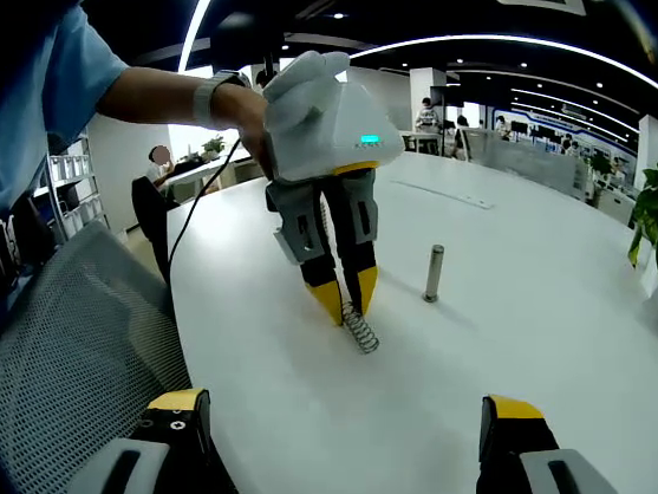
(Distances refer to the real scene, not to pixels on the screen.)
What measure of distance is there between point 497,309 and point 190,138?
4.727m

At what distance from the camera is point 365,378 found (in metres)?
0.165

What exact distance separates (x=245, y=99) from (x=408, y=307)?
235 millimetres

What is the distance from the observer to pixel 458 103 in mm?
2681

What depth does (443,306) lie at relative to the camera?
0.221m

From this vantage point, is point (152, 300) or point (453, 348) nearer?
point (453, 348)

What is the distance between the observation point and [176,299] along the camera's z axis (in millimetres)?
274

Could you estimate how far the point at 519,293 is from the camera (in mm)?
220

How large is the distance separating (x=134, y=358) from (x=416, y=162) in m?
0.997

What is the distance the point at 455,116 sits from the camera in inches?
146.65

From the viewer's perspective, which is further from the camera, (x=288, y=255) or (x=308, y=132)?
(x=288, y=255)

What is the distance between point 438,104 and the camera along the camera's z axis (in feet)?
10.435

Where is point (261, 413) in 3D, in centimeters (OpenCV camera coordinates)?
(-4.9, 11.5, 14.5)

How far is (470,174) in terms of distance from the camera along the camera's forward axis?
72.8 centimetres

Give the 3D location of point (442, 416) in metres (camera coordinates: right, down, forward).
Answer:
(0.076, 0.111, 0.127)

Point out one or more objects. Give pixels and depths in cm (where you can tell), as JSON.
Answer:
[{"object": "spring", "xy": [360, 330], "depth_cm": 19.7}, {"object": "mesh chair", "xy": [57, 366]}]

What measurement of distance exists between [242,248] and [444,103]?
3.820 metres

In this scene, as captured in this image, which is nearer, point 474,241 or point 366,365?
point 366,365
